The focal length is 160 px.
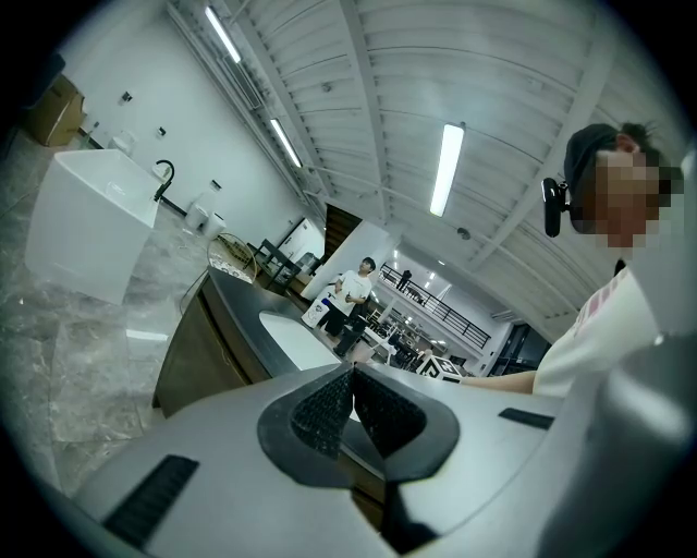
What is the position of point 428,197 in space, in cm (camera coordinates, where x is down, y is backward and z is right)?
(-124.9, -215.1, 115.1)

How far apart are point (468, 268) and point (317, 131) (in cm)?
359.1

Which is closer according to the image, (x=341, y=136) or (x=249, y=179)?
(x=341, y=136)

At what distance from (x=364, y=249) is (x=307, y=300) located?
1.660 m

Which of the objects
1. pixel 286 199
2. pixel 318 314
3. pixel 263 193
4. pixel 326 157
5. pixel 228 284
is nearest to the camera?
pixel 228 284

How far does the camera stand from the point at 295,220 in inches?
195.49

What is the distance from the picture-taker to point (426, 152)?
1.547m

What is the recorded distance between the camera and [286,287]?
332.4 cm

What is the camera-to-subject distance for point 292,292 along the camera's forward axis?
341.9cm

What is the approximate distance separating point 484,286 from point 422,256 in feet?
6.075

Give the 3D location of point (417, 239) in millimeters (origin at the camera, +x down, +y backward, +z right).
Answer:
(-806, -2926, 1260)

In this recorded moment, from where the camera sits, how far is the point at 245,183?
3412 millimetres

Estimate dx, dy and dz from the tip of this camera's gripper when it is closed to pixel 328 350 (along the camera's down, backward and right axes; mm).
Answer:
(211, -494, -94)

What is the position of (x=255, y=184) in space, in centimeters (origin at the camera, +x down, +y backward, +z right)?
(-256.3, -360.6, -251.1)

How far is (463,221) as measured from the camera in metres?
2.030

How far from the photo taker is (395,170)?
6.957ft

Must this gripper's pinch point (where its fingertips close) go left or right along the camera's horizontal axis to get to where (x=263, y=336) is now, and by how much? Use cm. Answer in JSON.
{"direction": "left", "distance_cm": 21.5}

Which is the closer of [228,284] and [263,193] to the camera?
[228,284]

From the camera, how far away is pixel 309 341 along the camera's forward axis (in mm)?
550

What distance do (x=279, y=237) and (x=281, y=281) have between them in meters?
2.378

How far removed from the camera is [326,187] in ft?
11.662

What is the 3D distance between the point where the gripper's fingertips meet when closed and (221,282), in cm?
48.2

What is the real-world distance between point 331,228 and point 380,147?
293.6 centimetres

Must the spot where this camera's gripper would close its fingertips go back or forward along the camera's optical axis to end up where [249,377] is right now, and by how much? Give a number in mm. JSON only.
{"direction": "forward", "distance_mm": 166}

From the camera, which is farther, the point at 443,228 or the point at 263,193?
the point at 263,193

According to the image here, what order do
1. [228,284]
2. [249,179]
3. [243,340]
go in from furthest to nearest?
1. [249,179]
2. [228,284]
3. [243,340]

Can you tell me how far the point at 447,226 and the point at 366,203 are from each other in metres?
1.796
